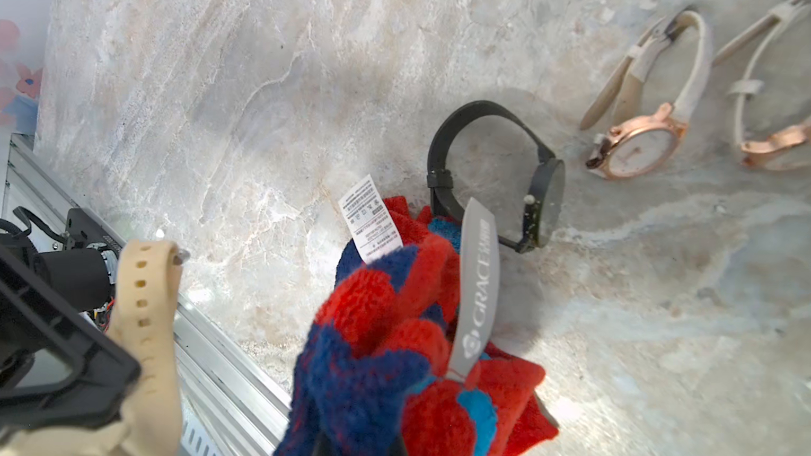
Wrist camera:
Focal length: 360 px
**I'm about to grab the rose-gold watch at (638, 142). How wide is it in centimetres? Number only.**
3.7

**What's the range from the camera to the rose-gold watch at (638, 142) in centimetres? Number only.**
15.4

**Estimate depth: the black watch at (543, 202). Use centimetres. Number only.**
15.5

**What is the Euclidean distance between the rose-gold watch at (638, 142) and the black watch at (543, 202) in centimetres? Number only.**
4.8

